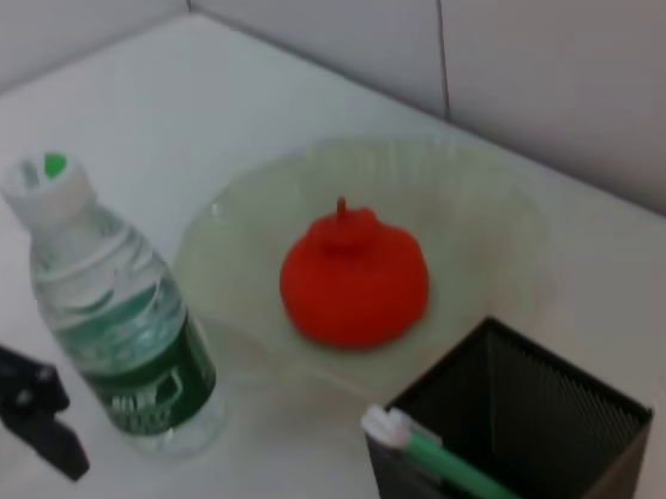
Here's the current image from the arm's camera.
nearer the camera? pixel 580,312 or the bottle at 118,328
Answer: the bottle at 118,328
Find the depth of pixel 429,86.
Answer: ~605 mm
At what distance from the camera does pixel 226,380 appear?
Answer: ~429 mm
